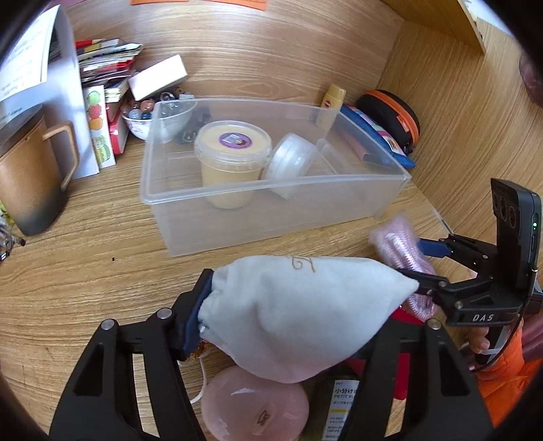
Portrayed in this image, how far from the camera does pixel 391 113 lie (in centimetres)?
31.8

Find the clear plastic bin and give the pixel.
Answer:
[272, 193]

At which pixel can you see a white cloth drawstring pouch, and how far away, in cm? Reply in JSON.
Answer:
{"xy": [299, 315], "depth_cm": 7.0}

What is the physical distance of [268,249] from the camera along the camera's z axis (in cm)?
18.6

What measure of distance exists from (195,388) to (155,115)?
228 mm

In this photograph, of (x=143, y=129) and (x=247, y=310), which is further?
(x=143, y=129)

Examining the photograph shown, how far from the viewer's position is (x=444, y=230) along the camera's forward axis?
292mm

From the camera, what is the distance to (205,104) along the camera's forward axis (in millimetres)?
208

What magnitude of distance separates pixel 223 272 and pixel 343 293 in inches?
2.14

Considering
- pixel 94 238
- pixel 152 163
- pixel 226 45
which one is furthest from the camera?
pixel 226 45

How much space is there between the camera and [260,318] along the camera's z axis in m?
0.072

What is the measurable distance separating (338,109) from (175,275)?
0.395 meters

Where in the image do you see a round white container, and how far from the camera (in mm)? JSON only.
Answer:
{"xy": [288, 163], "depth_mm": 186}

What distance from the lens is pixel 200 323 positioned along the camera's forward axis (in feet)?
0.255

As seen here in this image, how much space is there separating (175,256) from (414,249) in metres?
0.213

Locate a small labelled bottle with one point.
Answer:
(339, 407)

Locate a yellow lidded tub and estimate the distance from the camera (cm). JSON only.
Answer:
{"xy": [231, 163], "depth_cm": 15.3}

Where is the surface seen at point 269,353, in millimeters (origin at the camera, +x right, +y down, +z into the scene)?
(-1, 55, 72)

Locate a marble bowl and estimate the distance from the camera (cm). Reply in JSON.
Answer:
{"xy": [139, 119], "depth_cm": 19.3}

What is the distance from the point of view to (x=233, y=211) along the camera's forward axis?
14.0 cm

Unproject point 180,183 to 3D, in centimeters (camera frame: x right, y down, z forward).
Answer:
(-10.0, -3.9, 21.1)

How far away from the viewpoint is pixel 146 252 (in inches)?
5.98

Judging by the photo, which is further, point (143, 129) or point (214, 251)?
point (143, 129)
